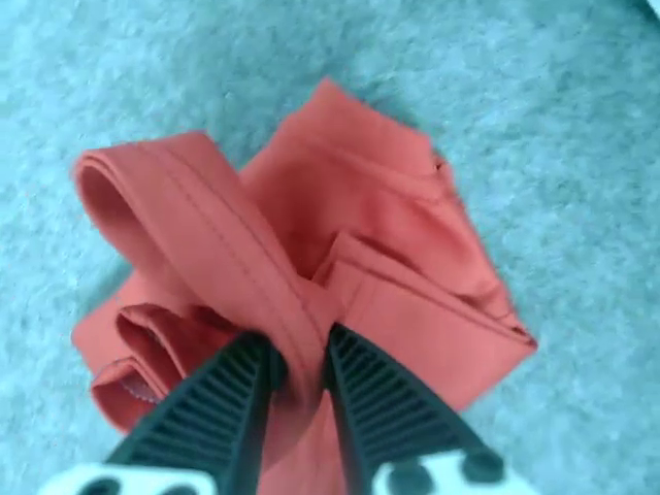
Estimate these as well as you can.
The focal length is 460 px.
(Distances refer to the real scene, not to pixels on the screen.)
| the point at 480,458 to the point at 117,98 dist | 20.3 cm. |
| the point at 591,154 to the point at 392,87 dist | 8.6 cm. |
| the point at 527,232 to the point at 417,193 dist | 5.4 cm. |
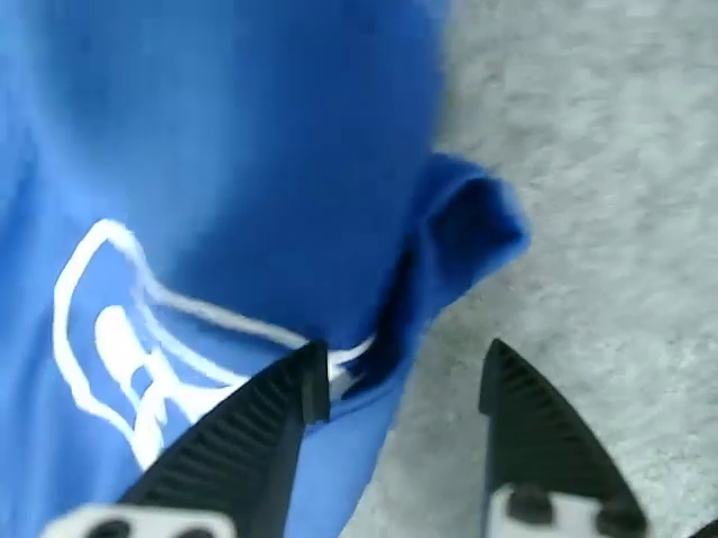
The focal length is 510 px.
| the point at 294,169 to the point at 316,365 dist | 6.4 cm. |
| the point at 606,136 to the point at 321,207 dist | 9.6 cm. |
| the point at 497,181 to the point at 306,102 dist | 6.7 cm. |
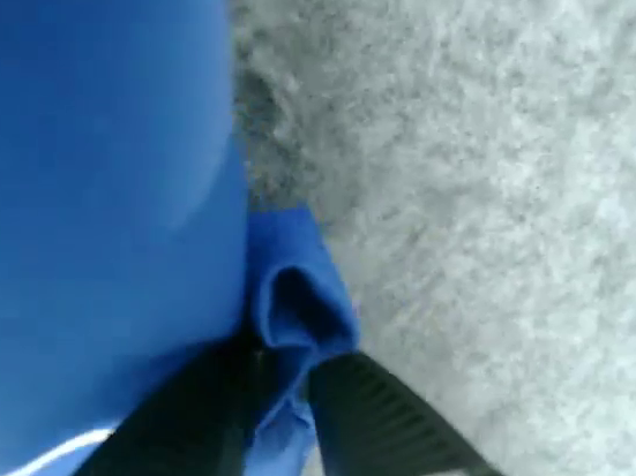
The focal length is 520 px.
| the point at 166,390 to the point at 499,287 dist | 9.6 cm. |
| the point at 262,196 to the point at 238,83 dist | 2.9 cm. |
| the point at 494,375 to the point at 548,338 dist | 2.0 cm. |
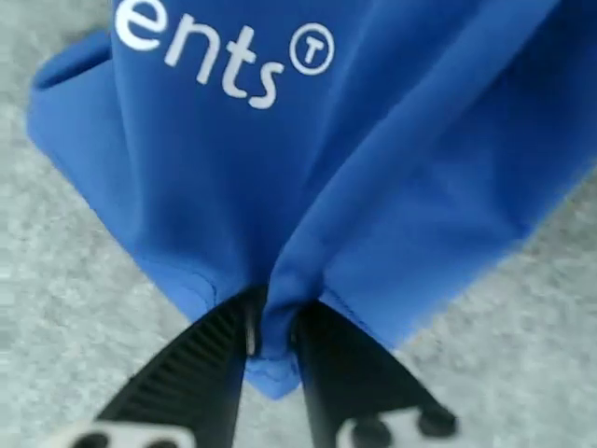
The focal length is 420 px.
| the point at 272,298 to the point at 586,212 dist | 9.8 cm. |
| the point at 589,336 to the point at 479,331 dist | 3.4 cm. |
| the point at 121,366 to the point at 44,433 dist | 7.1 cm. |
